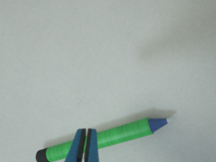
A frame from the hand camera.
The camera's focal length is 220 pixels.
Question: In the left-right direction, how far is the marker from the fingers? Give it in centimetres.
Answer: Right by 1.0 centimeters.

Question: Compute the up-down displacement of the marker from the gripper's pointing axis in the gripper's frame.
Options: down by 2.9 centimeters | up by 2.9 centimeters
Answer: down by 2.9 centimeters

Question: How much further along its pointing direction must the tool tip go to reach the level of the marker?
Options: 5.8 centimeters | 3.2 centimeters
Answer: 3.2 centimeters

